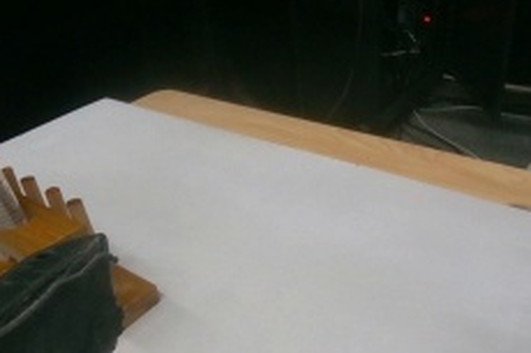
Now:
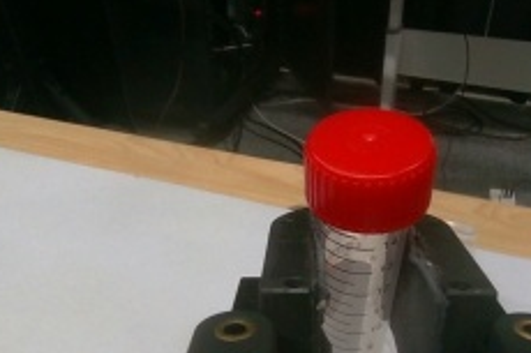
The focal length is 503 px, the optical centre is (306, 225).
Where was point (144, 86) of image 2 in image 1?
[315, 88]
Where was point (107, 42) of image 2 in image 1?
[287, 46]
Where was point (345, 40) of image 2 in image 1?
[517, 47]
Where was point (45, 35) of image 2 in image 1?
[234, 39]
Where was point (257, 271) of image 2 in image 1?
[487, 260]
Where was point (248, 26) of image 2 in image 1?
[416, 32]
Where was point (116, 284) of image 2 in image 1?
[354, 257]
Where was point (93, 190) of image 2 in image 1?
[321, 174]
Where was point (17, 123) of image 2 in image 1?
[240, 113]
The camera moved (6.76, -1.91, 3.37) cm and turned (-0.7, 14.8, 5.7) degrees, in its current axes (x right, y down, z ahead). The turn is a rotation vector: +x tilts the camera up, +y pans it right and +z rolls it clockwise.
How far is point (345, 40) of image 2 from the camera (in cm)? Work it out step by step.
In image 1: (517, 47)
Lens distortion: small
Without the rotation = (517, 47) rotated by (0.7, -14.8, -5.7) degrees = (360, 39)
Shift in x = 360 - 345 = 15 px
Pixels from centre = 360 - 306 = 54 px
Depth = (focal length × move right - pixels from centre × move ahead) / shift = (503 × 6.76 - 54 × 3.37) / 15 = (3400.28 - 181.98) / 15 = 3218.3 / 15 = 214.6 cm
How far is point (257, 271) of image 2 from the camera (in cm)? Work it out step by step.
In image 1: (487, 260)
Lens distortion: small
Without the rotation = (487, 260) rotated by (0.7, -14.8, -5.7) degrees = (352, 241)
Shift in x = 352 - 257 = 95 px
Pixels from centre = 352 - 306 = 46 px
Depth = (focal length × move right - pixels from centre × move ahead) / shift = (503 × 6.76 - 46 × 3.37) / 95 = (3400.28 - 155.02) / 95 = 3245.26 / 95 = 34.2 cm
